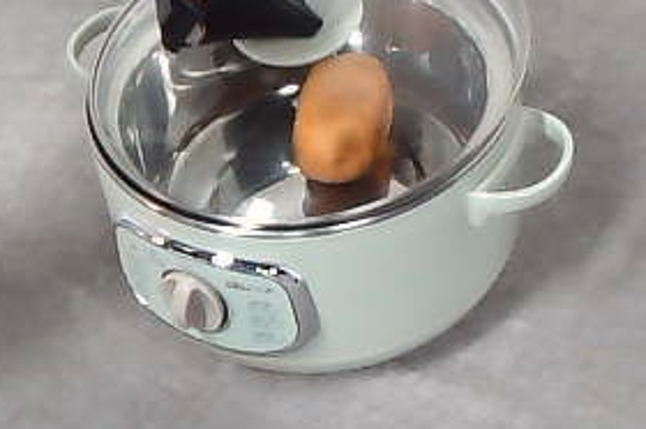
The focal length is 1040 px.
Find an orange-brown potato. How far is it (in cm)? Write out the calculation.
Pixel: (344, 118)
Edge pixels: (296, 118), (388, 118)
Span in the image = 388 - 296 = 92 px
Real span ≈ 5.3 cm
Depth = focal length × real span / span in the image = 1040 × 5.3 / 92 = 59.9 cm
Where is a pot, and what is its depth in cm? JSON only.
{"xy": [367, 296], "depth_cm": 53.7}
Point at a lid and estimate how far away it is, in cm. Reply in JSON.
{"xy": [437, 19], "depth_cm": 59.3}
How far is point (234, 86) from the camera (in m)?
0.646
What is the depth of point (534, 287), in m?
0.632
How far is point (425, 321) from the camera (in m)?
0.573
